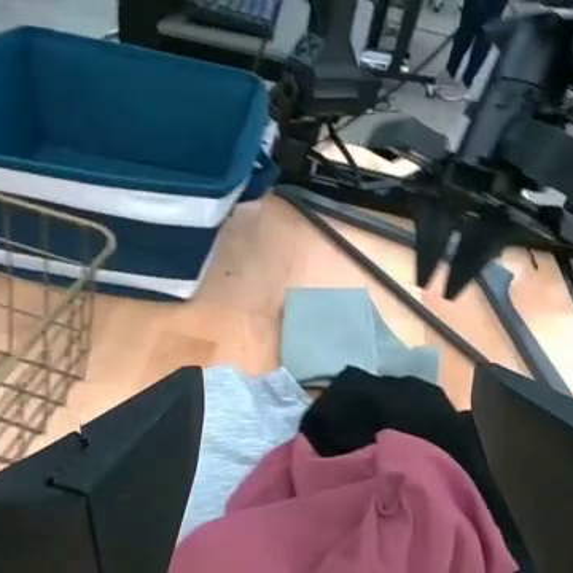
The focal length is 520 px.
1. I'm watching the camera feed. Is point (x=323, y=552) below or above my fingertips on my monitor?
Below.
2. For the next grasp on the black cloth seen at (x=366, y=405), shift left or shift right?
Right.
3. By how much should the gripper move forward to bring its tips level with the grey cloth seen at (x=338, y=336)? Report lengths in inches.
12.3 inches.
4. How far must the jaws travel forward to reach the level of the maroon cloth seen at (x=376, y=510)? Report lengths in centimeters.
11.2 centimeters.
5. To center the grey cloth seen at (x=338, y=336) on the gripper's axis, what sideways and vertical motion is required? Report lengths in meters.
Right: 0.033 meters; down: 0.134 meters.
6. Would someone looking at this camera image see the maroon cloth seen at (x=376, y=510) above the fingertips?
No.
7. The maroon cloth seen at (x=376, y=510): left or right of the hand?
Right.
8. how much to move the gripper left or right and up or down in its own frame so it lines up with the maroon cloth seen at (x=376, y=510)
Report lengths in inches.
Right: 1.4 inches; down: 5.5 inches.
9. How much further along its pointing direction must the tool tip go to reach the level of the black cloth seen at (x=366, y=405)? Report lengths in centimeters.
18.8 centimeters.
